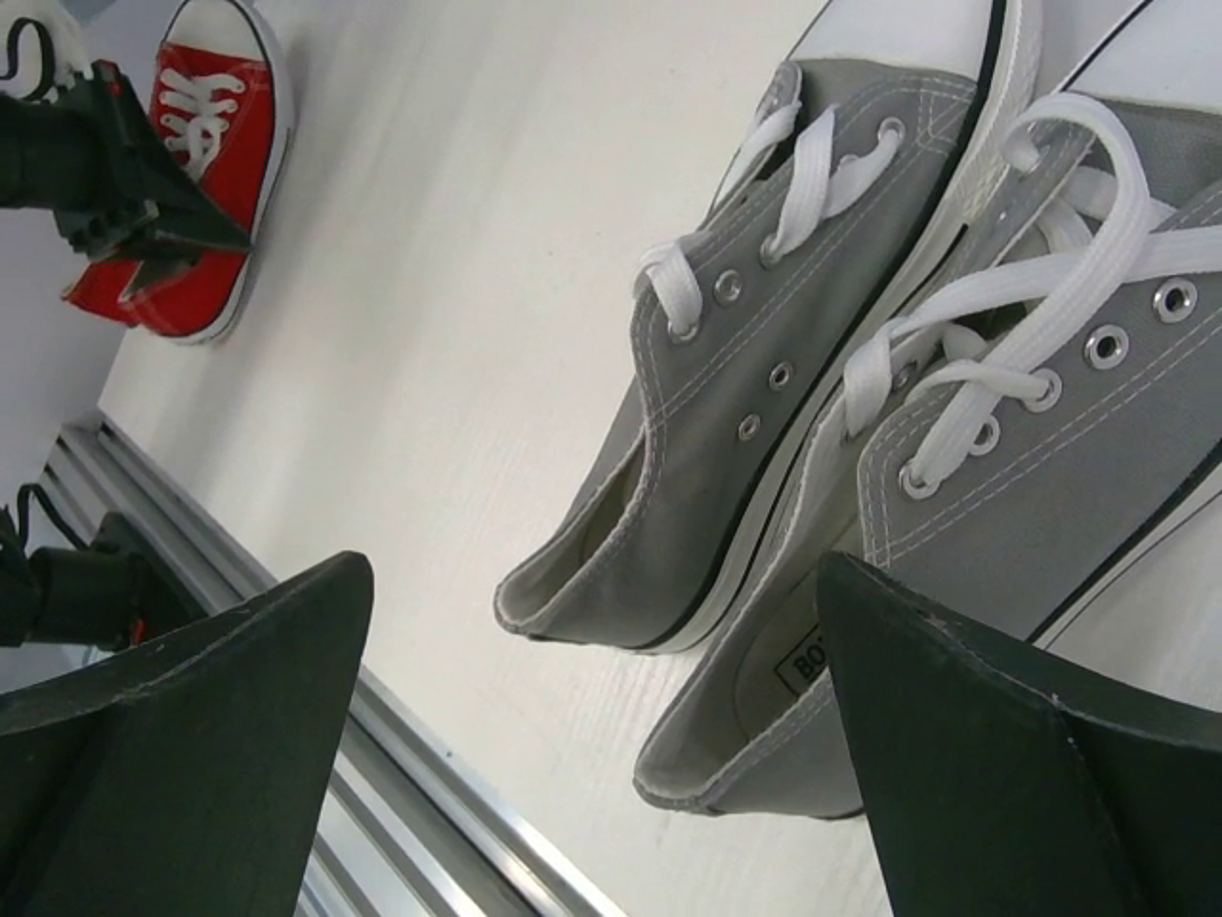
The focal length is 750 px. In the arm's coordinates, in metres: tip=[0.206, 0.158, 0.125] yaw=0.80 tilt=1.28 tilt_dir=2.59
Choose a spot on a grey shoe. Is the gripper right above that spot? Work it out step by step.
Grey shoe: pixel (867, 163)
Going straight down, the gripper lands at: (810, 624)
Offset right in the image ≈ 0.050 m
Offset up in the image ≈ 0.112 m
Image right, in the arm's axes = (cos(yaw), sin(yaw)) = (cos(0.80), sin(0.80)) = (0.697, 0.717)
Image up, in the arm's axes = (-sin(yaw), cos(yaw)) = (-0.717, 0.697)
Move = offset right * image right + offset up * image up = 0.050 * (0.697, 0.717) + 0.112 * (-0.717, 0.697) = (-0.045, 0.114) m
Goal = tip + move = (0.206, 0.158) + (-0.045, 0.114) = (0.161, 0.272) m
Distance to move = sqrt((-0.045)^2 + 0.114^2) = 0.123 m
Lined up (within 0.02 m)? 0.123 >= 0.02, so no
